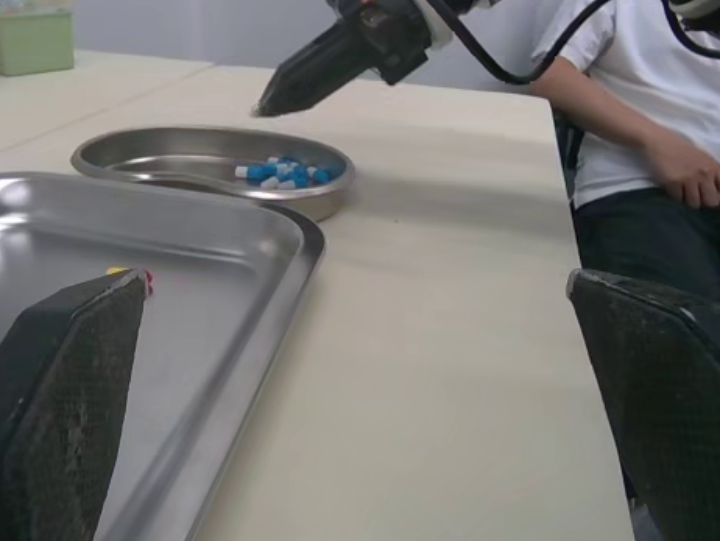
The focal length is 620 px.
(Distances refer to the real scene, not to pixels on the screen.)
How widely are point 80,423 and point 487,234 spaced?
30.6cm

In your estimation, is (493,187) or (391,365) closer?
(391,365)

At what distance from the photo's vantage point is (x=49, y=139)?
0.453m

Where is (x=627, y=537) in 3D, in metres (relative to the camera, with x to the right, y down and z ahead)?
(0.075, 0.075, 0.184)

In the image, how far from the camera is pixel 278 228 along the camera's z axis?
0.981 ft

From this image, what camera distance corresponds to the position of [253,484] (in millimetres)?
185

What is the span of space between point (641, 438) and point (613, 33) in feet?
3.461

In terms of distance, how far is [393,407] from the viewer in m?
0.221

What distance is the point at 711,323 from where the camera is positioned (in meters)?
0.075

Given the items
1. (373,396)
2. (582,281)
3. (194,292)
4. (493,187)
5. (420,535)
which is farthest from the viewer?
(493,187)

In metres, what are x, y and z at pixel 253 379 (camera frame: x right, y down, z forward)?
(-0.034, 0.035, 0.198)

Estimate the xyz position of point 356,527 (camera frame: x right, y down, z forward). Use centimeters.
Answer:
(-0.1, 7.1, 17.6)

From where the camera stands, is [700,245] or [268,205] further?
[700,245]

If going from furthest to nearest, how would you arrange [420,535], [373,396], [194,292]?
[194,292]
[373,396]
[420,535]

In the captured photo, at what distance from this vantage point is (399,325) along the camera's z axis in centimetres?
26.7

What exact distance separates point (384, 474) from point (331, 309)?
9.4cm

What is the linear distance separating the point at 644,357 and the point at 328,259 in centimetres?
23.6

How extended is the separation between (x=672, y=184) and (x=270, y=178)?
2.584ft

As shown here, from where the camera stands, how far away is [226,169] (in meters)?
0.413

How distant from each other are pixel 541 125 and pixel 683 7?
0.267 m

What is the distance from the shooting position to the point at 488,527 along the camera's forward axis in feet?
0.593

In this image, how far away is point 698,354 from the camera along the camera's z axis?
7.3 cm

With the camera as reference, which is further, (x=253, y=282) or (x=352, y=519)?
(x=253, y=282)
